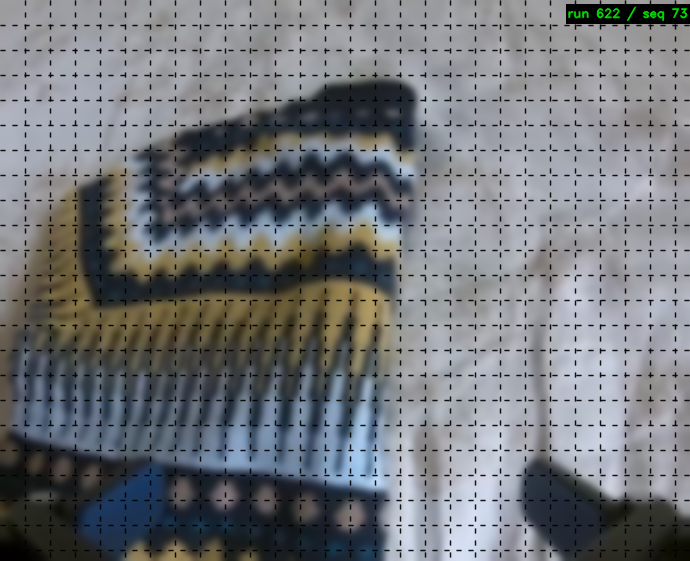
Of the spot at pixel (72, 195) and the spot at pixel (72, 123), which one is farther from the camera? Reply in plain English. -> The more distant is the spot at pixel (72, 123).
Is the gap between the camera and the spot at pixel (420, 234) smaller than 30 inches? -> Yes
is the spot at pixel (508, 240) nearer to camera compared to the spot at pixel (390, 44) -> Yes
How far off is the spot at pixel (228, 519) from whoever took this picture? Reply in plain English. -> Around 7.8 inches.
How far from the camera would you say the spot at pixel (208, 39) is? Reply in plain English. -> 17.5 inches or so.
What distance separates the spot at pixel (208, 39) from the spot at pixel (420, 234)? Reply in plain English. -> Around 11.7 inches.
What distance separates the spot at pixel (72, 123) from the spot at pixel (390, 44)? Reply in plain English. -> approx 10.6 inches
